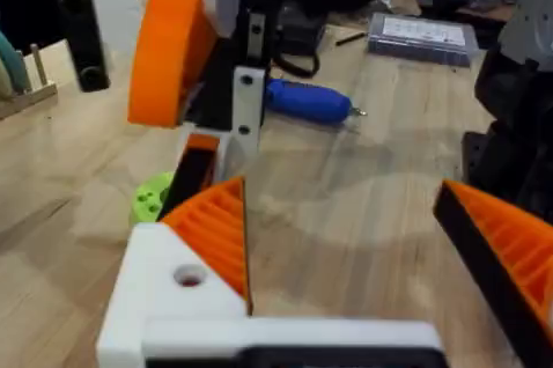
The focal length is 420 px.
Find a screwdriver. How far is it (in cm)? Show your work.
Pixel: (308, 102)
Opposite edges: (312, 120), (320, 86)
Span in the image = √((320 - 312)² + (120 - 86)²) = 35 px
True span ≈ 4.6 cm
Depth = focal length × true span / span in the image = 420 × 4.6 / 35 = 55.2 cm
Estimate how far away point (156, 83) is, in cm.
17.7
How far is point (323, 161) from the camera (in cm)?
50.2
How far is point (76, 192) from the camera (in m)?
0.43
